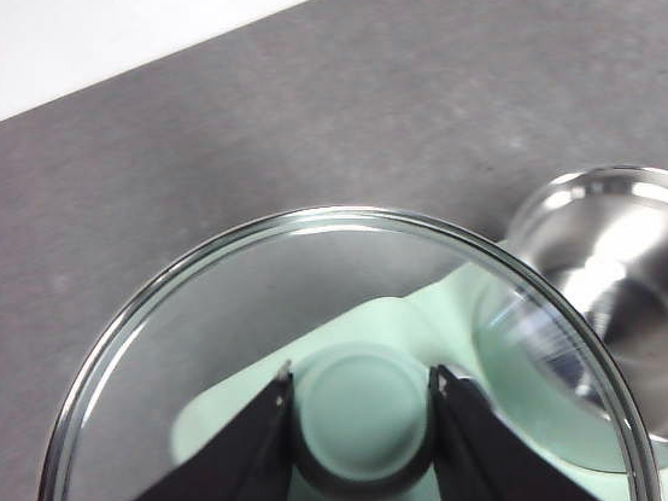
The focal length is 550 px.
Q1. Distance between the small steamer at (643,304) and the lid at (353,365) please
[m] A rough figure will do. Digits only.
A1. 0.31

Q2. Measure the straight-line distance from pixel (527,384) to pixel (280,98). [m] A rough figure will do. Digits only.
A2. 0.40

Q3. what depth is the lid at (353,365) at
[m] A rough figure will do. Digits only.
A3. 0.11

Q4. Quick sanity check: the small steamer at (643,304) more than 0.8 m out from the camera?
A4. No

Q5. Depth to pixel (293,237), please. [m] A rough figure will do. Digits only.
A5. 0.17

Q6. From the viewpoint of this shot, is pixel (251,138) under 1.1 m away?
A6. Yes

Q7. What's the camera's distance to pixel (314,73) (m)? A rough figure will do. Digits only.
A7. 0.56

